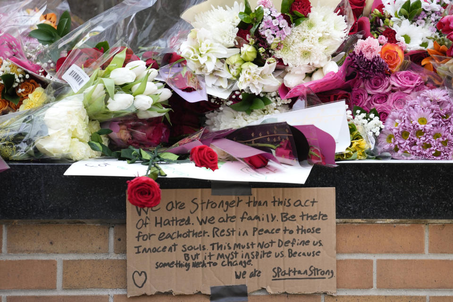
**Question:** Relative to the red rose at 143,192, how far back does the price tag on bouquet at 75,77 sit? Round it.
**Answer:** 23 cm

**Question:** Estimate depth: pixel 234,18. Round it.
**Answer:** 110 cm

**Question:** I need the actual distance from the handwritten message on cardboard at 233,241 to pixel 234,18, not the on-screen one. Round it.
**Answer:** 46 cm

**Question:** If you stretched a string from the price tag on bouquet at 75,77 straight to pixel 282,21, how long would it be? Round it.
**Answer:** 44 cm

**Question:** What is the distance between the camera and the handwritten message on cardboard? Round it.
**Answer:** 108 cm

